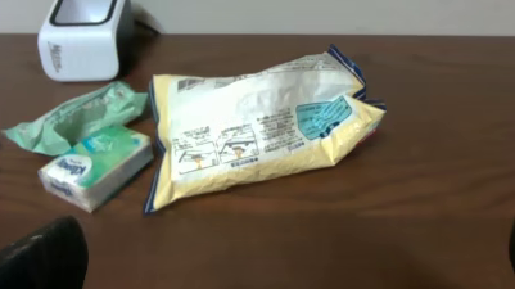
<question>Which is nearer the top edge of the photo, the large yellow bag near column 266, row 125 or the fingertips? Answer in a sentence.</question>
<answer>The large yellow bag near column 266, row 125 is nearer the top of the photo than the fingertips.</answer>
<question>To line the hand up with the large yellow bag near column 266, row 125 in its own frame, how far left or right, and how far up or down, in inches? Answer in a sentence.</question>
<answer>To line the gripper up with the large yellow bag near column 266, row 125 in its own frame, it should move 0.8 inches to the left and 3.4 inches down.</answer>
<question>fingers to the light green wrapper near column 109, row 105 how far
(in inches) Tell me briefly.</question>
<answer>My estimate: 13.6 inches.</answer>
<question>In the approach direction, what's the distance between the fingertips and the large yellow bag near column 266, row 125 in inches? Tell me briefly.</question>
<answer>Estimated 8.7 inches.</answer>
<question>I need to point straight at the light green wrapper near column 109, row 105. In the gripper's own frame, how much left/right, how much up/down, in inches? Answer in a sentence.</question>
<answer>You'd move 6.8 inches to the left and 3.9 inches down.</answer>
